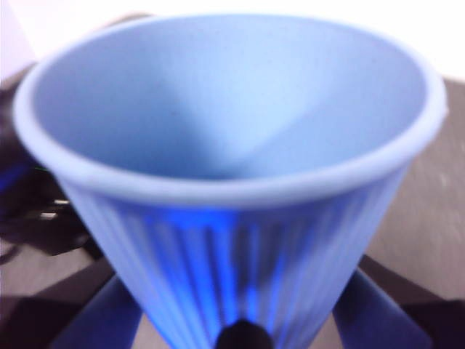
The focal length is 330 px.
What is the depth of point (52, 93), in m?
0.073
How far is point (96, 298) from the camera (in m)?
0.074
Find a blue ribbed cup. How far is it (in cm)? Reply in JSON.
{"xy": [231, 152], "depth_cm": 12.2}
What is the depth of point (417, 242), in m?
0.399
